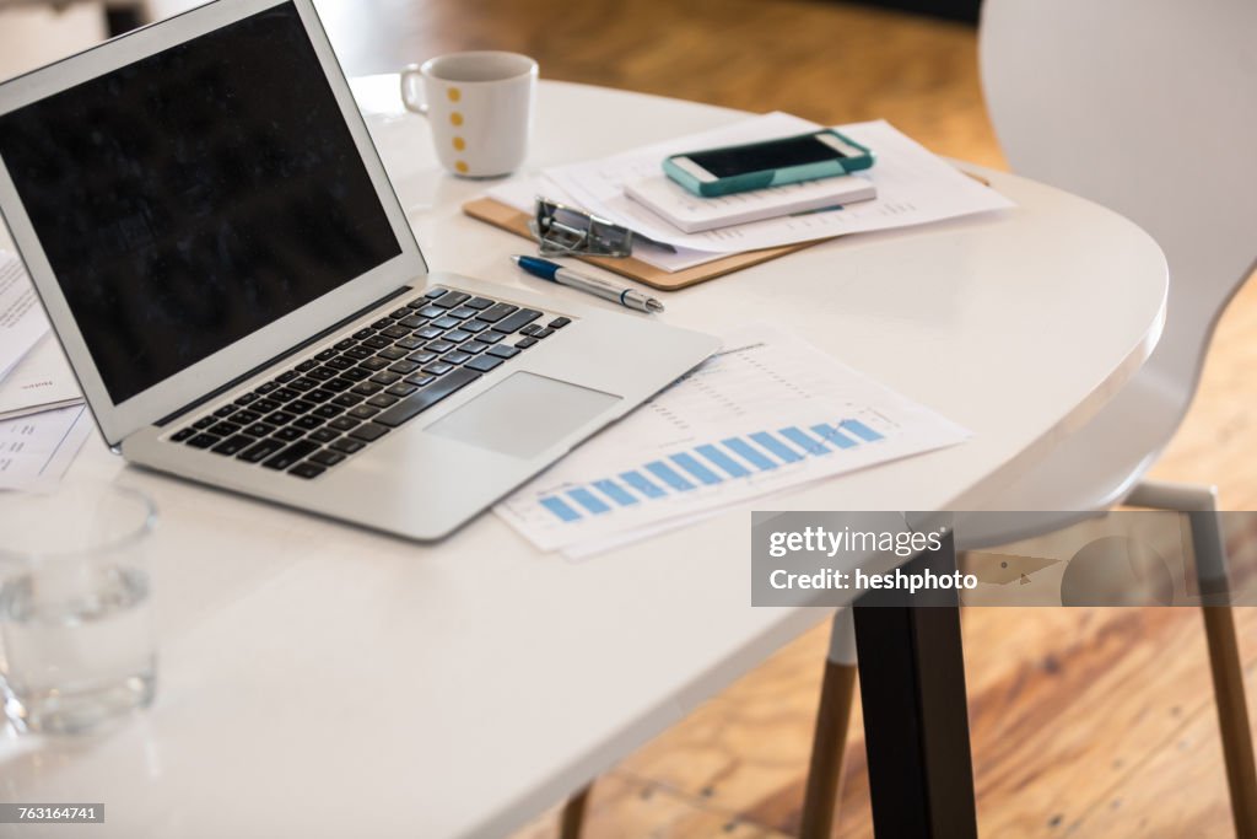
Query: Is the laptop keyboard more in the foreground than the teal phone case?
Result: yes
Query: Which lies at a shorter distance from the camera: the bar chart printout or the smartphone?
Result: the bar chart printout
Query: Distance from camera: which is greater, the wooden clipboard or the surface at (161, 403)?
Result: the wooden clipboard
Query: Of the ballpoint pen and the surface at (181, 487), which is a longer way from the camera?
Result: the ballpoint pen
Query: How far from the camera would you say the surface at (712, 408) is? Round it. Say it as you would aloud.
Result: one hundred seventeen centimetres
